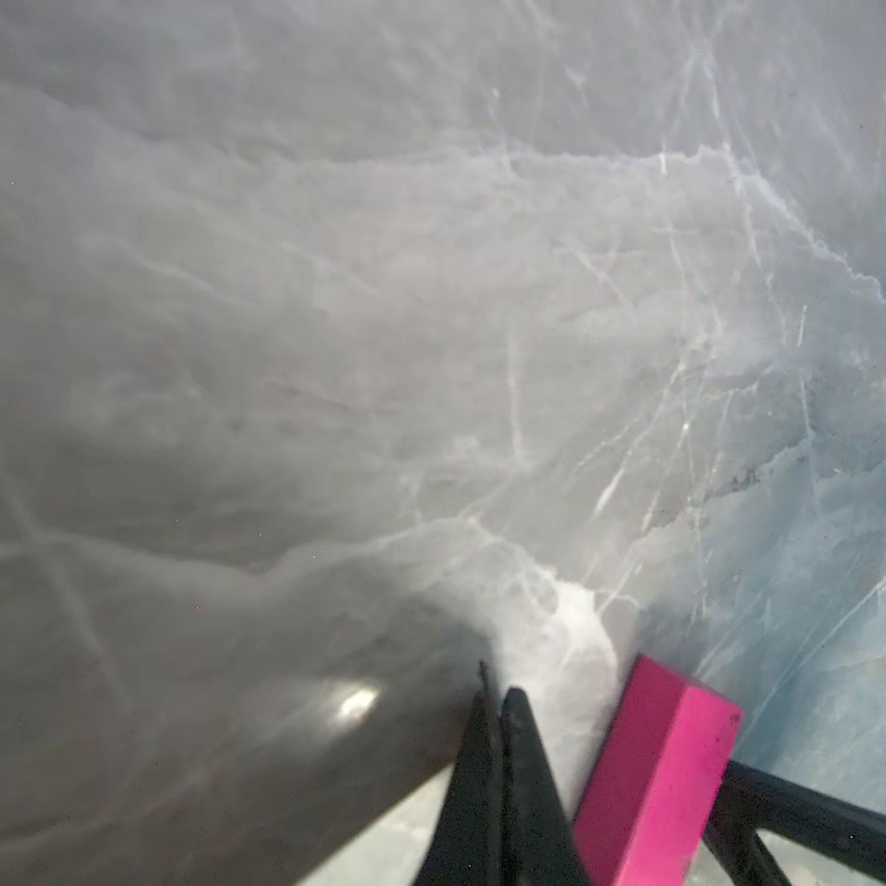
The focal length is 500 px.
Operator: How big is the gap between the gripper tips and the pink block in centimetres?
Robot: 4.5 cm
